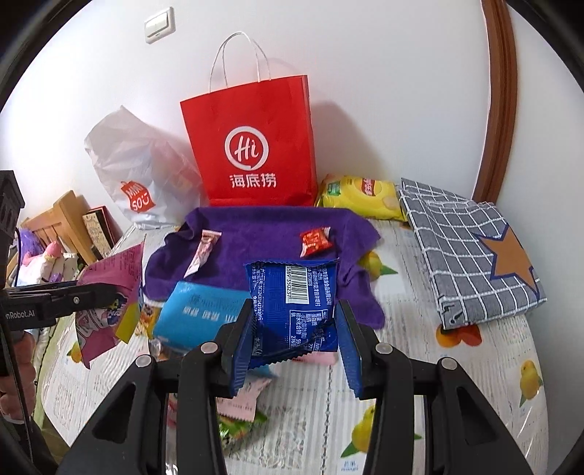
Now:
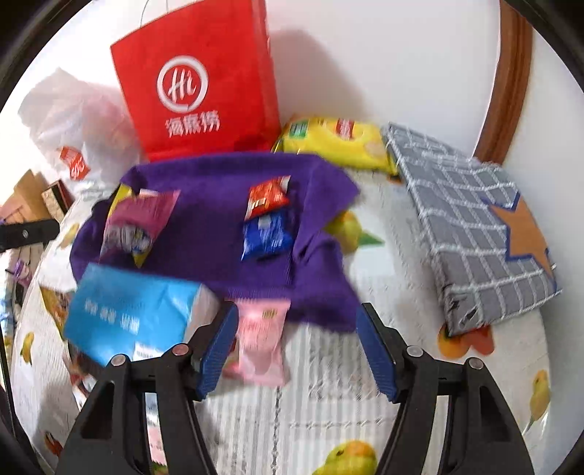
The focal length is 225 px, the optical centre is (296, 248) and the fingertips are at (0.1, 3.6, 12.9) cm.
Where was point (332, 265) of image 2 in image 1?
[363, 286]
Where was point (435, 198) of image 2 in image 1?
[434, 238]
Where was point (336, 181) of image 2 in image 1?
[363, 229]
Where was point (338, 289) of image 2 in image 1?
[368, 302]
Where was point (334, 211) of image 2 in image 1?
[363, 250]
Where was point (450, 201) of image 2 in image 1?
[446, 239]
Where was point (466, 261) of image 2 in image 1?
[455, 280]
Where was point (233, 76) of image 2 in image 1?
[288, 148]
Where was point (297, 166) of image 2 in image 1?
[334, 218]
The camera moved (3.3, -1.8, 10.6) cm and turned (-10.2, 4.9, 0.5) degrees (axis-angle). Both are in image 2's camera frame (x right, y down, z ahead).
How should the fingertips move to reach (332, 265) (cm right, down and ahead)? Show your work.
In image 1: (363, 286)
Lens distortion: too large to triangulate
Estimated depth: about 18.9 cm
Right of the camera = (x - centre x) * depth / focal length = (332 - 296) * 18.9 / 225 = 3.0 cm
Down from the camera = (y - centre y) * depth / focal length = (265 - 248) * 18.9 / 225 = 1.4 cm
Offset = (right, down, depth) - fingertips = (3.0, 1.4, 18.9) - (0.1, 3.6, 12.9) = (2.9, -2.2, 6.0) cm
Would closing now pinch that exact spot? no
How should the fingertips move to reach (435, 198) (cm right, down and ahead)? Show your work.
In image 1: (434, 238)
Lens distortion: too large to triangulate
Estimated depth: about 21.7 cm
Right of the camera: about 15.8 cm
Down from the camera: about -5.7 cm
Offset = (right, down, depth) - fingertips = (15.8, -5.7, 21.7) - (0.1, 3.6, 12.9) = (15.7, -9.3, 8.8) cm
Would closing now pinch that exact spot? no
